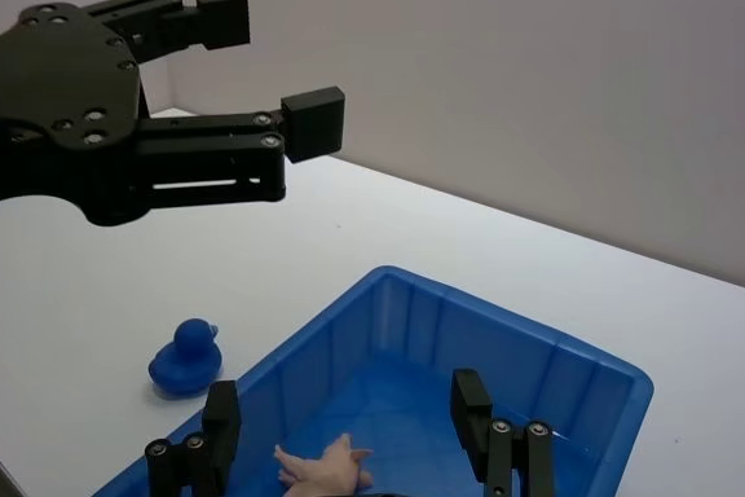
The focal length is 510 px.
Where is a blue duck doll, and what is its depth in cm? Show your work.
Position in the image: (188, 360)
Edge pixels: (165, 392), (216, 327)
Apparent size = √((216 - 165)² + (392 - 327)²) = 83 px
Real size ≈ 5.5 cm
Depth = focal length × real size / apparent size = 510 × 5.5 / 83 = 33.8 cm
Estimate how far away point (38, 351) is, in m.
0.399
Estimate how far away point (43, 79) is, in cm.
13.4
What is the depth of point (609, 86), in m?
0.448
